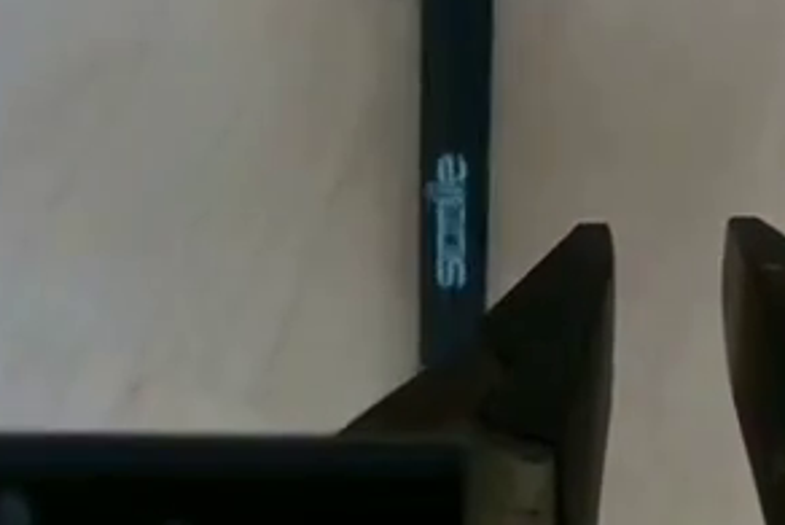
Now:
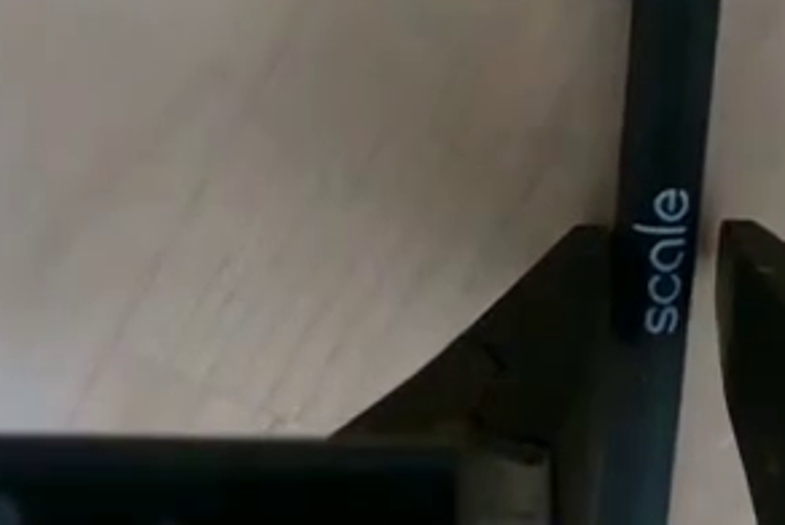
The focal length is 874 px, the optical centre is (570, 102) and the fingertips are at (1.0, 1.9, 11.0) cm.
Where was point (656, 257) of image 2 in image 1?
[441, 215]
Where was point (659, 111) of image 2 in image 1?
[449, 97]
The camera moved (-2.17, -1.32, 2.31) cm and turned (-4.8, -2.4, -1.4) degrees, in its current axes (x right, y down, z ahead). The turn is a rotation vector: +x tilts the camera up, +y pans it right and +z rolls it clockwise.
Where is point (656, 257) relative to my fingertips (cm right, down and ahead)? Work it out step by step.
Match in image 1: (441, 215)
Lens distortion: small
Without the rotation = (441, 215) rotated by (4.8, 2.4, 1.4) degrees = (477, 138)
Parallax in x = 477 - 656 = -179 px
Pixels from centre = 477 - 570 = -93 px
Depth = (focal length × move right - pixels from centre × move ahead) / parallax = (874 × (-2.17) - (-93) × 2.31) / (-179) = (-1896.58 - (-214.83)) / (-179) = -1681.75 / (-179) = 9.4 cm
Right of the camera = (x - centre x) × depth / focal length = (656 - 570) × 9.4 / 874 = 0.9 cm
Down from the camera = (y - centre y) × depth / focal length = (257 - 102) × 9.4 / 874 = 1.7 cm
Offset = (right, down, depth) - fingertips = (0.9, 1.7, 9.4) - (1.0, 1.9, 11.0) = (-0.1, -0.2, -1.6) cm
If I closed now, would that point be between the fingertips? yes
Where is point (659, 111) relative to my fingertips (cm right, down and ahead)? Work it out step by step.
Match in image 1: (449, 97)
Lens distortion: small
Without the rotation = (449, 97) rotated by (4.8, 2.4, 1.4) degrees = (487, 21)
Parallax in x = 487 - 659 = -172 px
Pixels from centre = 487 - 570 = -83 px
Depth = (focal length × move right - pixels from centre × move ahead) / parallax = (874 × (-2.17) - (-83) × 2.31) / (-172) = (-1896.58 - (-191.73)) / (-172) = -1704.85 / (-172) = 9.9 cm
Right of the camera = (x - centre x) × depth / focal length = (659 - 570) × 9.9 / 874 = 1.0 cm
Down from the camera = (y - centre y) × depth / focal length = (111 - 102) × 9.9 / 874 = 0.1 cm
Offset = (right, down, depth) - fingertips = (1.0, 0.1, 9.9) - (1.0, 1.9, 11.0) = (0.0, -1.8, -1.1) cm
If I closed now, would that point be between the fingertips? no
